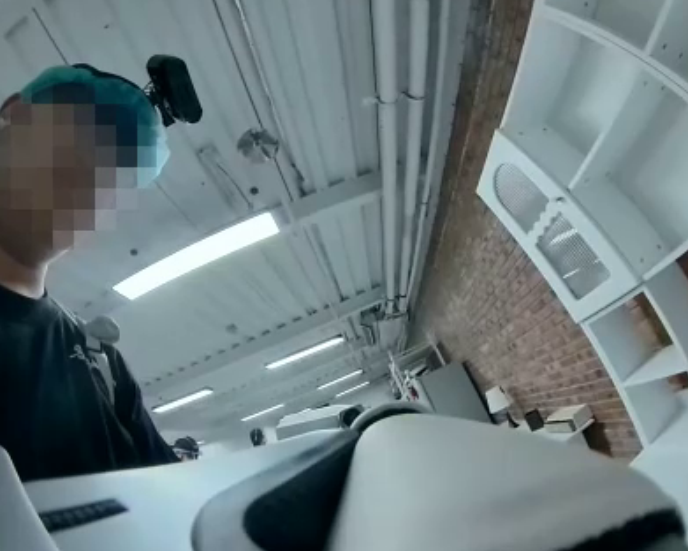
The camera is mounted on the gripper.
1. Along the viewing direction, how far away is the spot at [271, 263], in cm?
It's about 258.4 centimeters away.
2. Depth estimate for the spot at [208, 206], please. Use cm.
It's 181.2 centimeters away.
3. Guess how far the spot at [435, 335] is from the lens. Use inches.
Estimated at 132.8 inches.
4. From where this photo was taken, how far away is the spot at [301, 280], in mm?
Looks like 2990 millimeters.
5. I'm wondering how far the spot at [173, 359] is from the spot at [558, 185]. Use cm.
Best guess: 428.7 centimeters.
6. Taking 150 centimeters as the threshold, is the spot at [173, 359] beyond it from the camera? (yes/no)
yes
